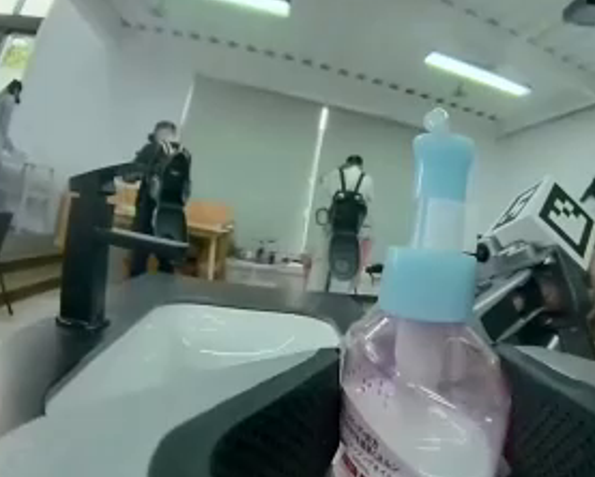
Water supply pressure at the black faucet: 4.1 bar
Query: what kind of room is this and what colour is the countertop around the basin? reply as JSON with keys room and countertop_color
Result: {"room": "indoor room with a sink", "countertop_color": "dark grey"}
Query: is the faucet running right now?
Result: No, there's no water coming out of it.
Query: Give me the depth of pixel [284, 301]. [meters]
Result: Approximately 0.747 meters.
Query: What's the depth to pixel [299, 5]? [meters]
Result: Approximately 2.742 meters.
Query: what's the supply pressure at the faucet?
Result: 4.1 bar
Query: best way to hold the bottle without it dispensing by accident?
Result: Grip the body, don't press the top.
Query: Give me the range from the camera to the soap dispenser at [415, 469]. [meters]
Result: Approximately 0.075 meters.
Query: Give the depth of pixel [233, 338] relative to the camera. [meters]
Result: Approximately 0.575 meters.
